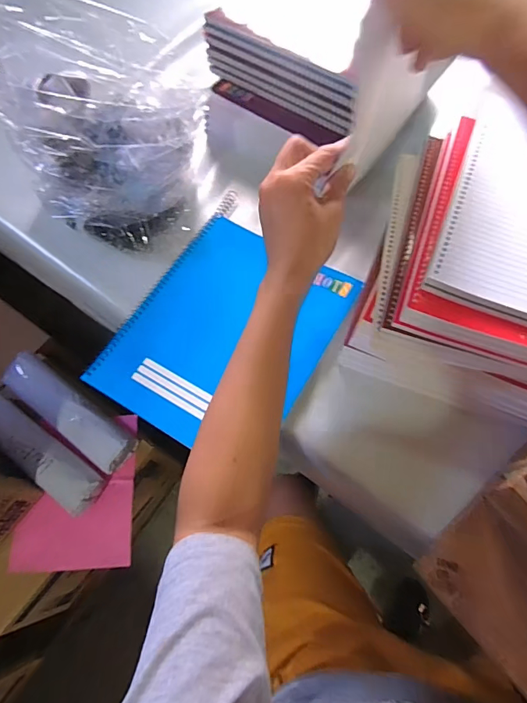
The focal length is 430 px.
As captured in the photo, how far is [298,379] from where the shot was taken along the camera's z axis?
1.424 ft

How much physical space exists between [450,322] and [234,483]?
22.5 cm

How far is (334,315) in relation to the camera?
1.518 ft

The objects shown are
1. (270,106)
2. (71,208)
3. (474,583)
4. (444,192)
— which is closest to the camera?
(474,583)

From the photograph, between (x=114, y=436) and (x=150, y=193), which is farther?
(x=114, y=436)

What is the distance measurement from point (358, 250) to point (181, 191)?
22.2 cm

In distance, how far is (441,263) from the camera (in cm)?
36.7

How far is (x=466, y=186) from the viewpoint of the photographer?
0.400m

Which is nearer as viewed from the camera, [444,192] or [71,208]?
[444,192]

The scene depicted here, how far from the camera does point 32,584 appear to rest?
2.501 ft

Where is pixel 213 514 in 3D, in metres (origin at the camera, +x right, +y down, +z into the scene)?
(-0.035, 0.116, 0.307)

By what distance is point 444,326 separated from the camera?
0.373 metres

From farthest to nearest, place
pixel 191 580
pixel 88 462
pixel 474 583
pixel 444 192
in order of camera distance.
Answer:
1. pixel 88 462
2. pixel 444 192
3. pixel 474 583
4. pixel 191 580

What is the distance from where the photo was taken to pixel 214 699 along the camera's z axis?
218 mm

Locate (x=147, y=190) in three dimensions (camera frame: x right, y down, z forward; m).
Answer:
(-0.126, -0.175, 0.470)

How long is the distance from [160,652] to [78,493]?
0.590m

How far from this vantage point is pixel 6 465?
2.509 ft

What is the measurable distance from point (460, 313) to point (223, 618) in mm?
291

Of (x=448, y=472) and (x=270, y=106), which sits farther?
(x=270, y=106)

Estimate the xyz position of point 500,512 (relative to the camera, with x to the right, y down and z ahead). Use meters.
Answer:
(0.200, 0.136, 0.364)

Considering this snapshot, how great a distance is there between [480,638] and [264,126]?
0.583 metres

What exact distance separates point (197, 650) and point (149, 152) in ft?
1.436

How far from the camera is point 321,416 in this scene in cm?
43.5
